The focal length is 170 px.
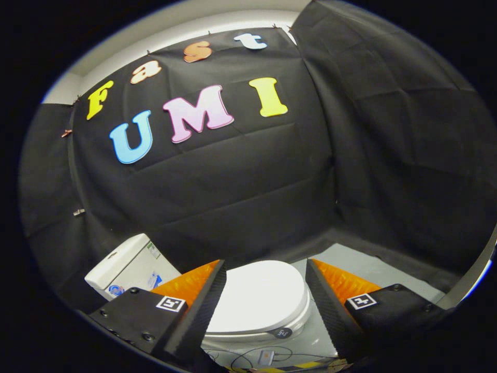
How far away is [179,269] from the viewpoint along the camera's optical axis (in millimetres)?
1027

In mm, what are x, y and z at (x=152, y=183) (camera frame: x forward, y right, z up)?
(919, -588, 26)

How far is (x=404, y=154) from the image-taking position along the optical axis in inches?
19.95

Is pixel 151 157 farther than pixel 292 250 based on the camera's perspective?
No

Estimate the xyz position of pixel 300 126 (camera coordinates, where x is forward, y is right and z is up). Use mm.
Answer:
(948, 309, 425)

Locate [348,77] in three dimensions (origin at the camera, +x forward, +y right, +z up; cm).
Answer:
(62.8, 53.4, 72.5)

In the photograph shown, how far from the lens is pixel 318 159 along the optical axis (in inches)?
39.05

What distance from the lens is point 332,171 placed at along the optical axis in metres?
1.017

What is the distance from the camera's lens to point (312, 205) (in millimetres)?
1035

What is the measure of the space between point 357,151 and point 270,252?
0.924 metres

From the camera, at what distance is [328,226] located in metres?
1.081

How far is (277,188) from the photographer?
0.988m

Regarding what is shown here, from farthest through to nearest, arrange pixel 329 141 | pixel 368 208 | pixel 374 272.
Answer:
pixel 329 141, pixel 368 208, pixel 374 272

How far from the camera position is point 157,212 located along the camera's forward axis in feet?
3.109

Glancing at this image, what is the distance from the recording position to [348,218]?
96.6 centimetres

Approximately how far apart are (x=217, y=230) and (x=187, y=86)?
1.089 meters

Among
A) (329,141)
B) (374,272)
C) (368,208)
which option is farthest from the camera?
(329,141)

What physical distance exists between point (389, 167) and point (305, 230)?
2.301 feet

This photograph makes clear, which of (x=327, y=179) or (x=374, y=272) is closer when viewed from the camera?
(x=374, y=272)

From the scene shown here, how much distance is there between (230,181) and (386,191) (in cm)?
85.9

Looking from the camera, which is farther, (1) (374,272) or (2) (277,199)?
(2) (277,199)

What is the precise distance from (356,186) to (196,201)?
37.53 inches

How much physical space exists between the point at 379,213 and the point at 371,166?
31.0cm
